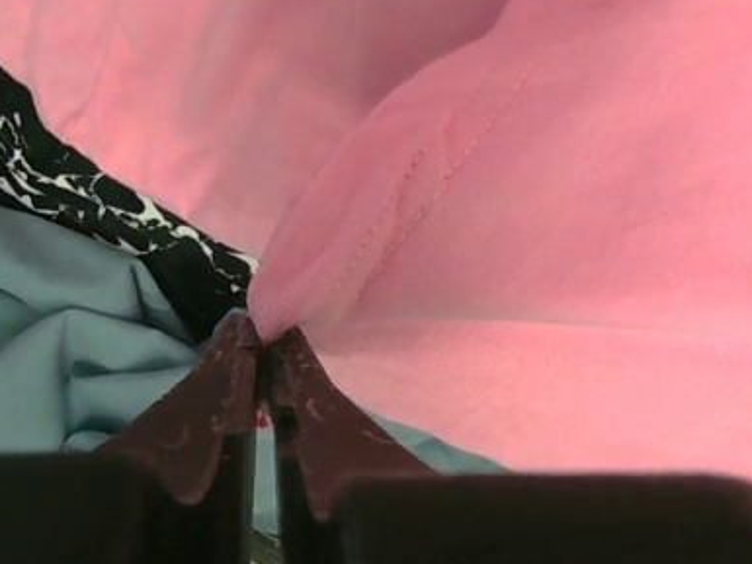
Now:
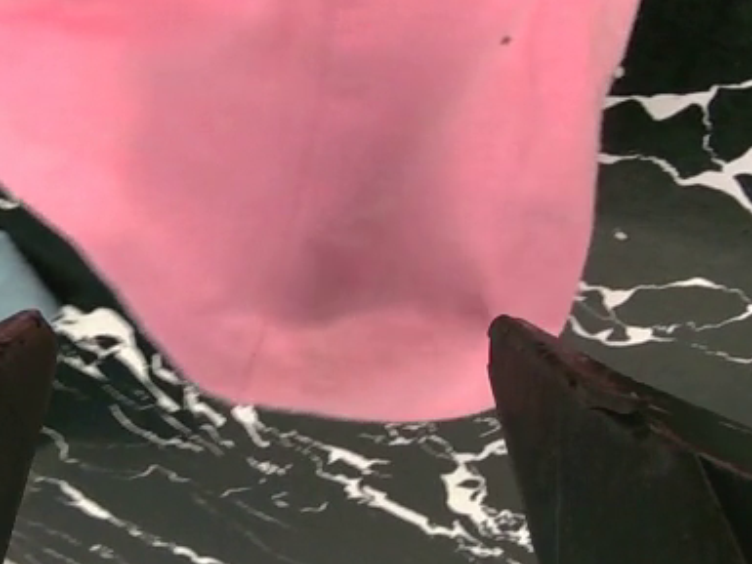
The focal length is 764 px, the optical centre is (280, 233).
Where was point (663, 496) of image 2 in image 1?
on the gripper
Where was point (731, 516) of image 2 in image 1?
on the gripper
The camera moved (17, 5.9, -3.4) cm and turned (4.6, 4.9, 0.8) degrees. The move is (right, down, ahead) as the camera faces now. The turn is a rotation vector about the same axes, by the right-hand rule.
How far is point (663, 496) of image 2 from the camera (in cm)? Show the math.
In image 1: it moves with the camera, so can't triangulate
Depth by eye ≈ 8.4 cm
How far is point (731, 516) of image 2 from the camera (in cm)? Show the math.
In image 1: it moves with the camera, so can't triangulate
Depth by eye ≈ 7.2 cm
